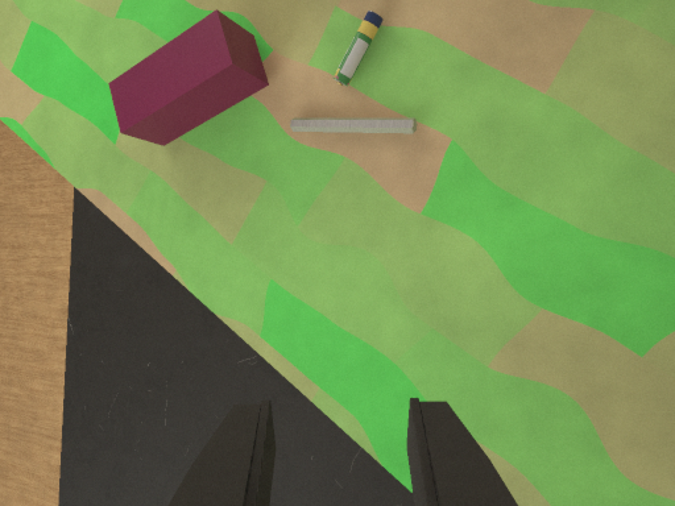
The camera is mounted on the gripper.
What's the move from fingertips to the battery, per gripper axis? Give it in metres. Use signs: + is right and down and forward.
Answer:
(+0.013, -0.031, +0.259)
Wrist camera view: which way, up or down, to aim the gripper at point (649, 7)?
Answer:
up
Compared with the jaws, is point (158, 37) on the left or the right?
Answer:
left
how far do I still have to push forward to be even with point (498, 434)
Give it in metres.
Answer:
0.119
Next target the block: what gripper-frame move gets the fingertips there? Give it in metres. Positive means right and down and forward.
Answer:
(-0.093, -0.010, +0.267)
What's the lateral misalignment of the driver bit relative to the jaws? Give it in metres. Positive means right.
Answer:
+0.010
on the wrist cam picture how far up or down is point (158, 37) from where the fingers aim
Give it in metres. Positive means down.
Answer:
-0.023
